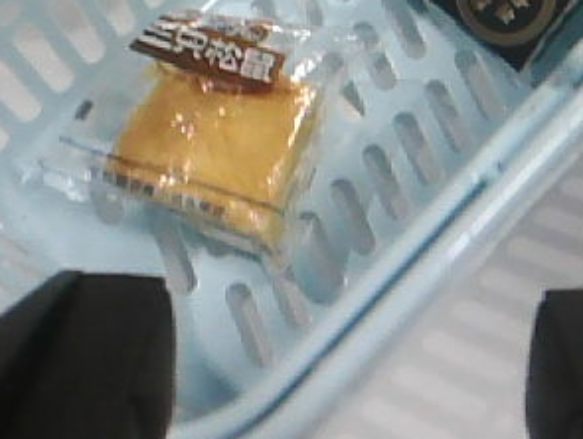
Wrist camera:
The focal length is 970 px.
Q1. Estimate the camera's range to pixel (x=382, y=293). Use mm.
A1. 244 millimeters.

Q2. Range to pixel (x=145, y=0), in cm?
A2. 44.2 centimeters.

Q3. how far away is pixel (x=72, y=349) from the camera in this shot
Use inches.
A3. 4.1 inches.

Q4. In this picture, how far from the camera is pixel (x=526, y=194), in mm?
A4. 250 millimeters.

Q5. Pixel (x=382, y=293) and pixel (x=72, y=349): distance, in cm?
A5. 14.7 centimeters.

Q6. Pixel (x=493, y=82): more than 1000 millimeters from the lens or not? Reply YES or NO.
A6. NO.

